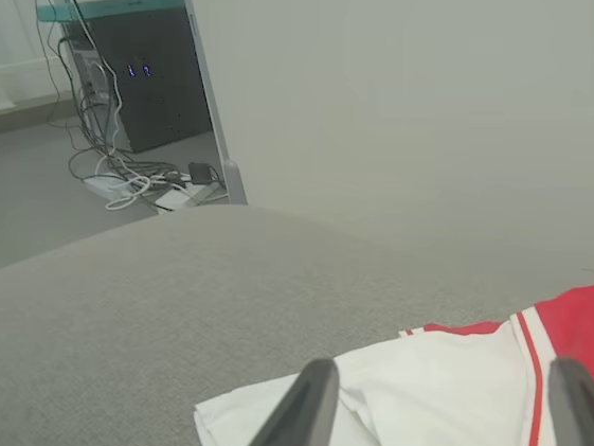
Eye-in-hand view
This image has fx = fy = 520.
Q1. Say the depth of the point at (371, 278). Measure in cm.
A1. About 41.2 centimeters

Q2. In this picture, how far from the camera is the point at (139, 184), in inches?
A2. About 73.8 inches

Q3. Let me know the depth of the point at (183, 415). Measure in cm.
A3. About 28.6 centimeters

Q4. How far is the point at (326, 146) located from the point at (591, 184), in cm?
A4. About 46.9 centimeters

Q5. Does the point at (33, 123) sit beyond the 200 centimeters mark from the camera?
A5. Yes

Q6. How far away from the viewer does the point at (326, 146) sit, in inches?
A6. About 37.3 inches

